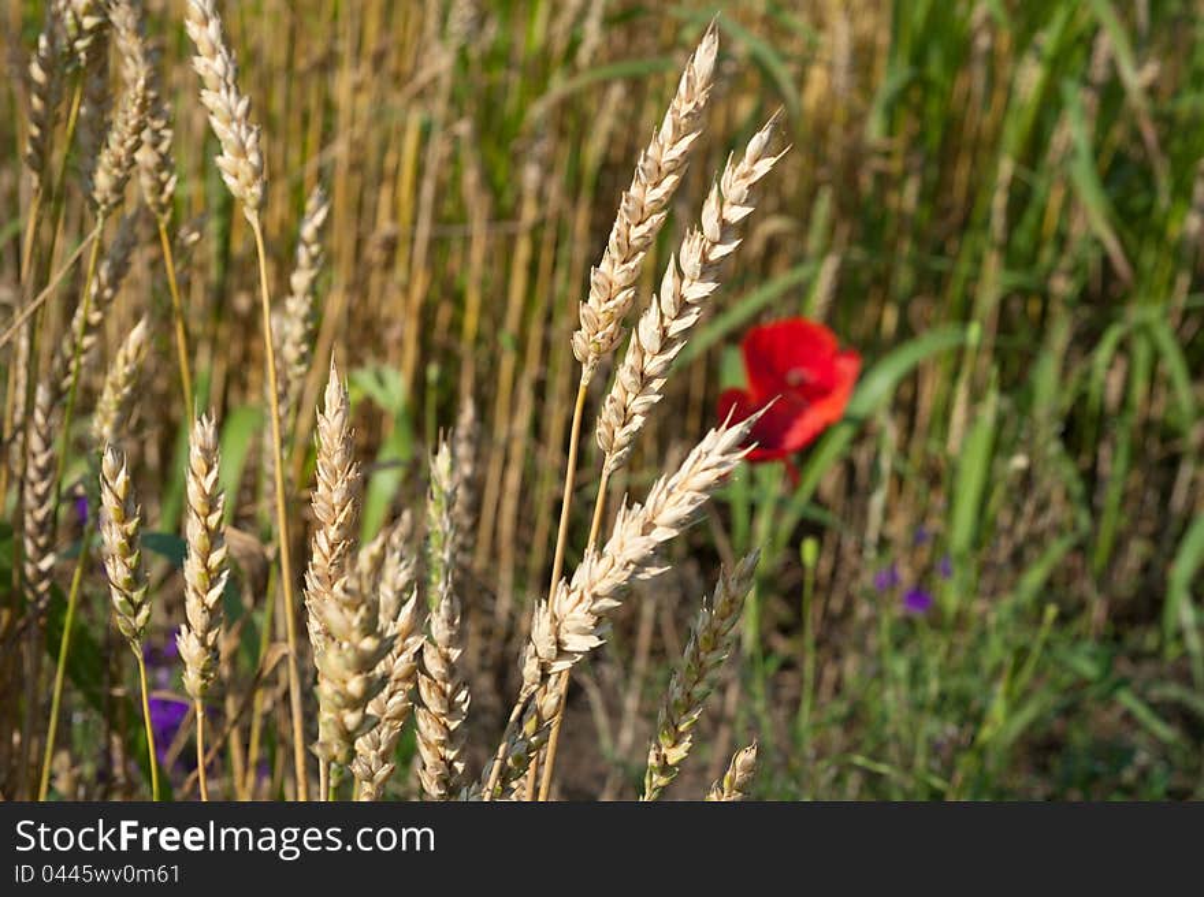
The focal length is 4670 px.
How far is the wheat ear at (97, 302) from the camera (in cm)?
131.6
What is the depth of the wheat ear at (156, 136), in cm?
128.9
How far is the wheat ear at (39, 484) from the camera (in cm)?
129.8
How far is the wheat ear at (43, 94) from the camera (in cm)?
129.5
